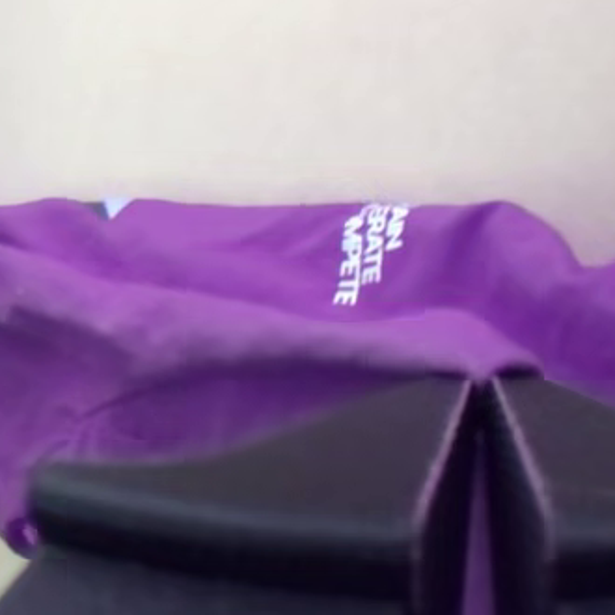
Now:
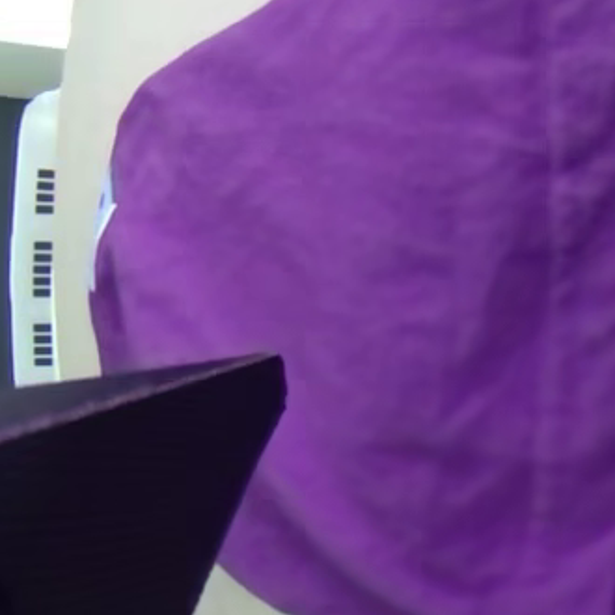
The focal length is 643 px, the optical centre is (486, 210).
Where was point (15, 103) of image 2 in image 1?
out of view
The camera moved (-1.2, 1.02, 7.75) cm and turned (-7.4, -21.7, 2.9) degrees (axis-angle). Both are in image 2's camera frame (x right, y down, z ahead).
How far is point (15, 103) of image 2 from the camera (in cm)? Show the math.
Match in image 1: out of view, so can't triangulate
Depth ≈ 129.3 cm
